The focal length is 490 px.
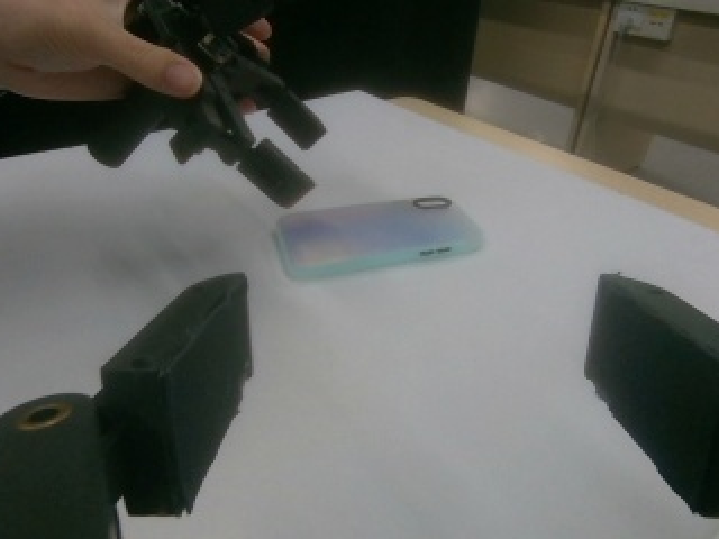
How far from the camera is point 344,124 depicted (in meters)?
0.575

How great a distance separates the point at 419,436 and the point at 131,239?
0.265 metres

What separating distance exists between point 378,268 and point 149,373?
11.06 inches

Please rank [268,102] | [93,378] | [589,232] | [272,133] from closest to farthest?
[93,378] → [268,102] → [589,232] → [272,133]

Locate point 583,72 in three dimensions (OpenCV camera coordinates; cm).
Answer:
(76.1, -66.9, 162.4)

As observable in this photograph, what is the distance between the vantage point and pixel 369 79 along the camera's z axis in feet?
4.972

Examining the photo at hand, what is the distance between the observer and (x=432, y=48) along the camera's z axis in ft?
4.893

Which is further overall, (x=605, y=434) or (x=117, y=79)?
(x=117, y=79)

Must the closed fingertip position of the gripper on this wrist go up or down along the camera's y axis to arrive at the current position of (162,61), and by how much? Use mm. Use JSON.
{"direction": "up", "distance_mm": 111}

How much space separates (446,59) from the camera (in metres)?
1.485

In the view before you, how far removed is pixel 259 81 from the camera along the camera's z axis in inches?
12.84

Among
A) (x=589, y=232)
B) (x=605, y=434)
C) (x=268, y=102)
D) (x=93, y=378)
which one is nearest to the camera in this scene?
(x=605, y=434)

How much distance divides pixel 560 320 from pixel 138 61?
275mm

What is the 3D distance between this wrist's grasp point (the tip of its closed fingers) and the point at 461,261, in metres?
0.244

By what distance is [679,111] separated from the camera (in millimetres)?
1447

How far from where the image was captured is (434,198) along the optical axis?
42.2 cm

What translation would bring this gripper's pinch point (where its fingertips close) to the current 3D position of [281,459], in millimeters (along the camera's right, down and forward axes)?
(-47, 78, 107)

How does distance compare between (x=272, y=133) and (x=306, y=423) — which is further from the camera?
(x=272, y=133)

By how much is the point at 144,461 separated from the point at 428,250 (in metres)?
0.306

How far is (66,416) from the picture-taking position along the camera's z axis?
0.061m

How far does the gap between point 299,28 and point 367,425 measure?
1.283 m

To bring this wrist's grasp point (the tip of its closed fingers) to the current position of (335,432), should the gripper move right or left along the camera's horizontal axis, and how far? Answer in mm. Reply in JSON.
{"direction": "left", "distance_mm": 24}

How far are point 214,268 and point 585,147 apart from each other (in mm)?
1730

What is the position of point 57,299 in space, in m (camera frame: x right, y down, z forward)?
(-0.190, 0.019, 0.312)

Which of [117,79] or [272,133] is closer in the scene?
[117,79]

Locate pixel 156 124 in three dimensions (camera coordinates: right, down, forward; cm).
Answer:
(-12.7, -9.1, 30.9)

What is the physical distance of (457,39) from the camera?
143.7 centimetres
